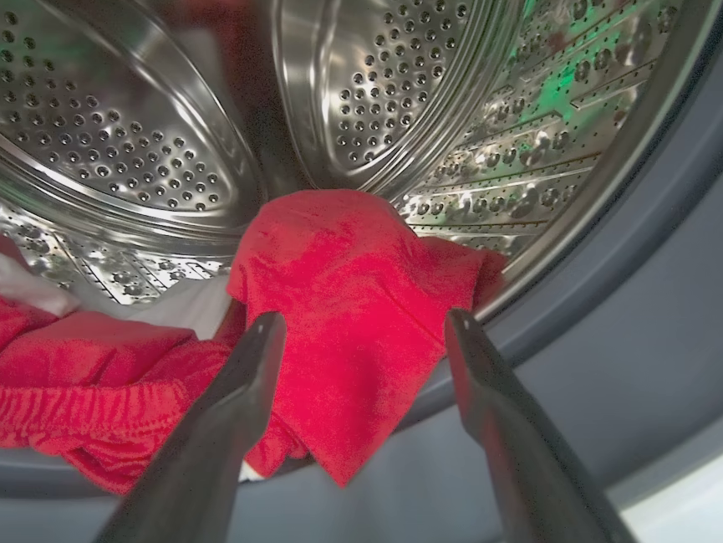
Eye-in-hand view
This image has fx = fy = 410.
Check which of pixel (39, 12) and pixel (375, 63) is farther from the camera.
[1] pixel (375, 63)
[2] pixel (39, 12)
1
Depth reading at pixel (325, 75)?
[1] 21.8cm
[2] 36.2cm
2
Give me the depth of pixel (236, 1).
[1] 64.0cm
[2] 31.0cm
2
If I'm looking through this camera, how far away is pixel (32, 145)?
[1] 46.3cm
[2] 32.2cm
2
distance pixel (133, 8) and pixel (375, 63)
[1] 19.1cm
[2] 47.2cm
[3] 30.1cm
1
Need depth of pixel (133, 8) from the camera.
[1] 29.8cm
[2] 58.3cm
1
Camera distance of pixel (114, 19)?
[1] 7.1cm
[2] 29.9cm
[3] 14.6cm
2
